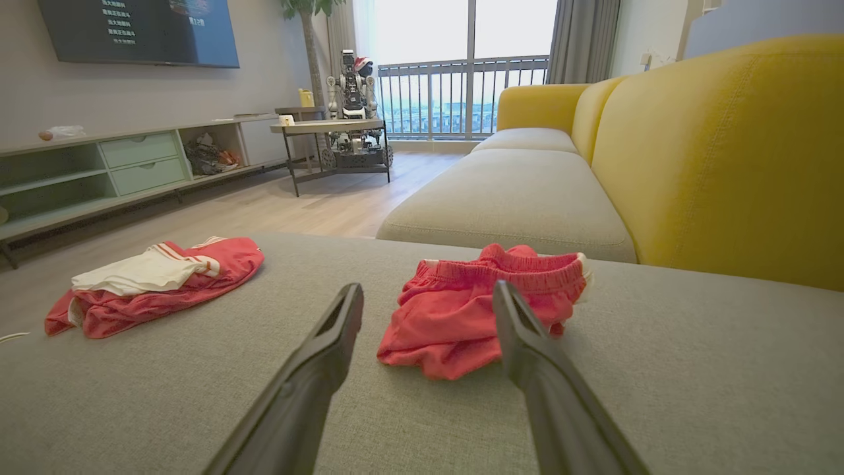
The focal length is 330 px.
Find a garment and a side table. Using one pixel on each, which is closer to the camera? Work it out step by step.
Garment: pixel (461, 310), depth ≈ 24.9 cm
Side table: pixel (326, 125), depth ≈ 212.1 cm
Compare the depths: 24.9 < 212.1
Closer to the camera: garment
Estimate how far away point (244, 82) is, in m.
2.75
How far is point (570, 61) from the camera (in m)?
3.16
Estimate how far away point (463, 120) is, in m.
3.96
